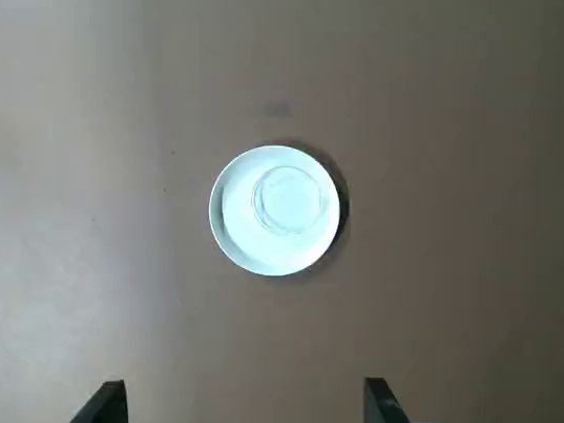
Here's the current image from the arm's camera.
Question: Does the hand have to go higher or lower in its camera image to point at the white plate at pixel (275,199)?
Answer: up

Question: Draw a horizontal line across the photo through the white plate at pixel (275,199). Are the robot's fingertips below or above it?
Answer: below

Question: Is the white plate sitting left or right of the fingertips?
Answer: right

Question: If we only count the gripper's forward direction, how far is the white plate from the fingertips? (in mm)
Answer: 436 mm

